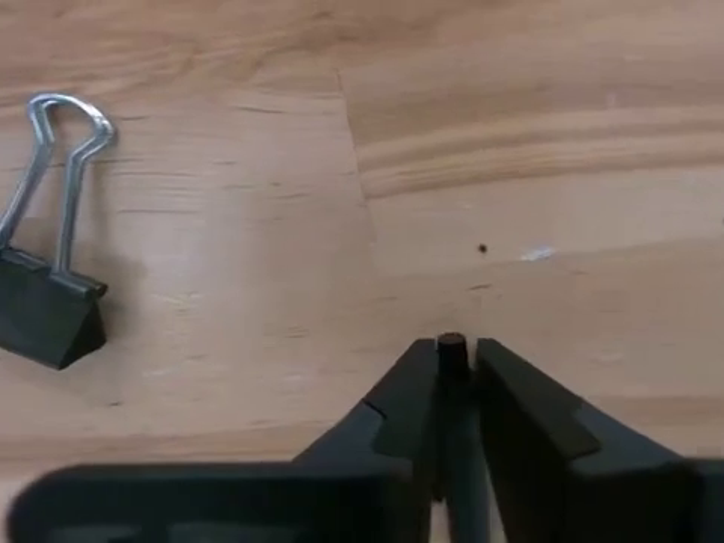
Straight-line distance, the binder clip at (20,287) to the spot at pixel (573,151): 120mm.
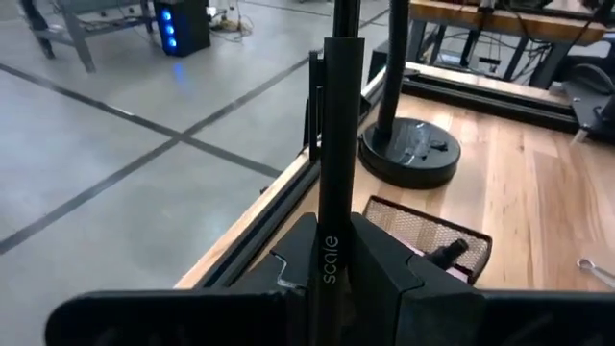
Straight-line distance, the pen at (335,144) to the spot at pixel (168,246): 1427mm.
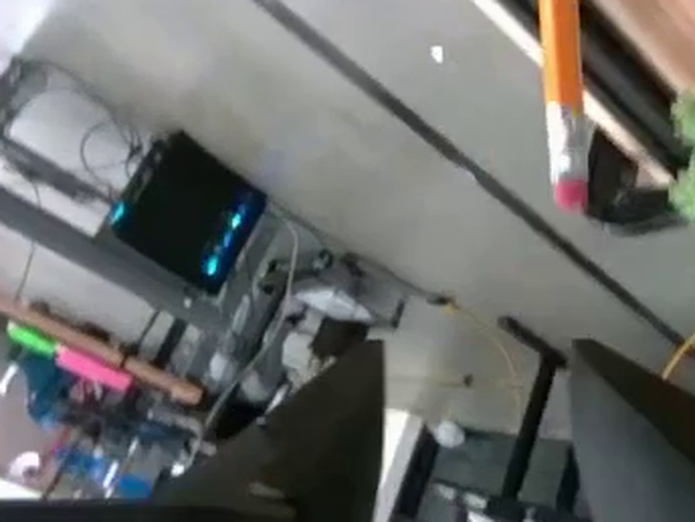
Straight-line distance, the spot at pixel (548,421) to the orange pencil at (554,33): 3812mm.
